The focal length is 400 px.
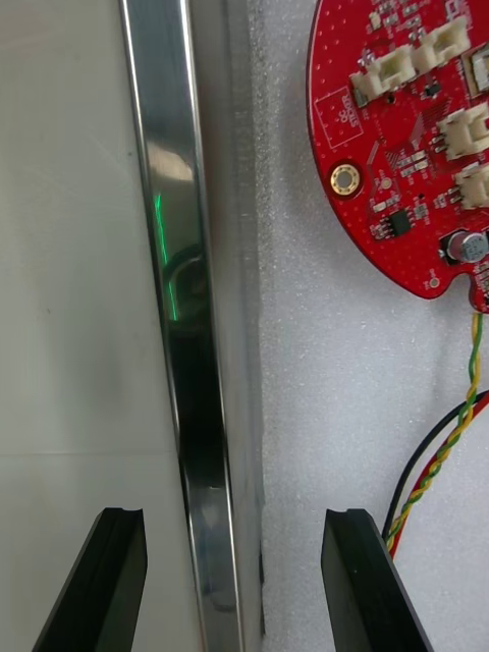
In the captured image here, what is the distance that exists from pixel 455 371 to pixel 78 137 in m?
0.117

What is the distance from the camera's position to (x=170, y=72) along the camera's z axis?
0.225ft

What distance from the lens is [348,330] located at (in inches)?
4.22

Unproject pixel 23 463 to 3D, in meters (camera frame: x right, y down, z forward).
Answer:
(-0.071, 0.046, 0.134)

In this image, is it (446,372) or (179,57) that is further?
(446,372)

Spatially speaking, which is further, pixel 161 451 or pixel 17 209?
pixel 161 451

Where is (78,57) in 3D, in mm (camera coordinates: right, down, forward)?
(-37, -63, 93)

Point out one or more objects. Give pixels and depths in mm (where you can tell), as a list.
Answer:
- board [406, 154]: 81 mm
- black cable [409, 467]

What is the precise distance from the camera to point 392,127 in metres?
0.080

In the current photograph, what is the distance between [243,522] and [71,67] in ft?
0.425

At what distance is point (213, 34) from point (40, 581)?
0.187 metres

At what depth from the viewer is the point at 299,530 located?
12.9 cm

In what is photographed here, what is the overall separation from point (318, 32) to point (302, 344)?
0.227 feet

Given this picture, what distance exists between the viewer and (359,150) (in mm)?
81

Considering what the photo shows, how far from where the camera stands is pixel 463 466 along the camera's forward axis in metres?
0.120

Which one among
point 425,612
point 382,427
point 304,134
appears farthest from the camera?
point 425,612

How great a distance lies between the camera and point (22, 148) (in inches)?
3.90

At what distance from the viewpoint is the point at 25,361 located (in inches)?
4.72
